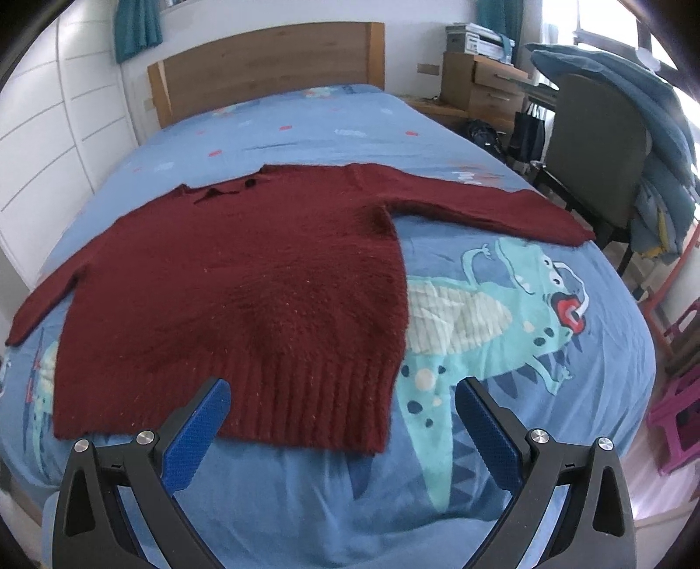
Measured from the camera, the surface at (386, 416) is 182 millimetres away.
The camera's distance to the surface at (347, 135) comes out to 613 millimetres.
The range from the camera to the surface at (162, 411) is 190 millimetres.
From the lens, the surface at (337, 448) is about 173 millimetres away.
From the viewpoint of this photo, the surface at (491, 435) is 74 millimetres away.
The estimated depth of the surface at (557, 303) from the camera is 257 millimetres.
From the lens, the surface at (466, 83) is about 1218 millimetres away.
